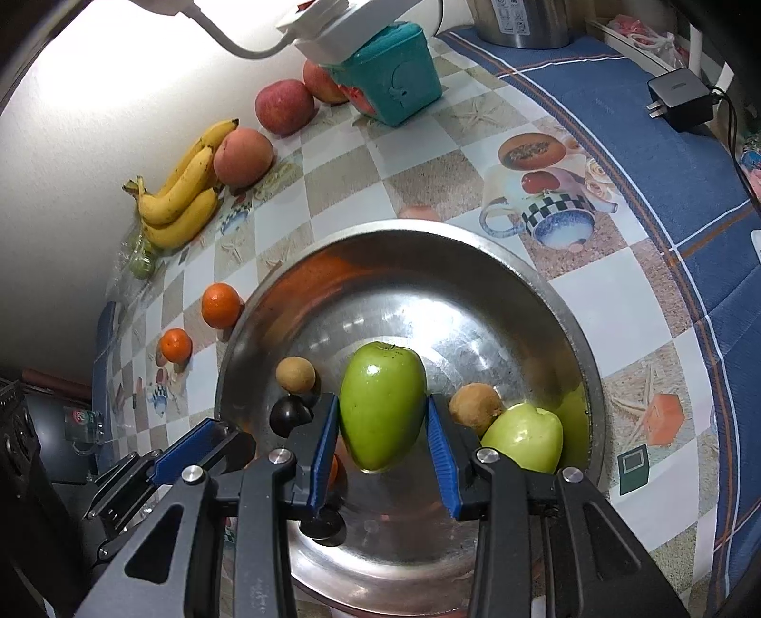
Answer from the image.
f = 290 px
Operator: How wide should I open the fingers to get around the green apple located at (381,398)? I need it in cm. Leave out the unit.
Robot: 3.4
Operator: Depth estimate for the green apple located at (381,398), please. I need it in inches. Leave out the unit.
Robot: 4.2
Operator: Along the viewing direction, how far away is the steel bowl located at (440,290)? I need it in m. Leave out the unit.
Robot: 0.165
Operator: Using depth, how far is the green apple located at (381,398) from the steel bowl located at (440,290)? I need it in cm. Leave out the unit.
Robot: 8.3
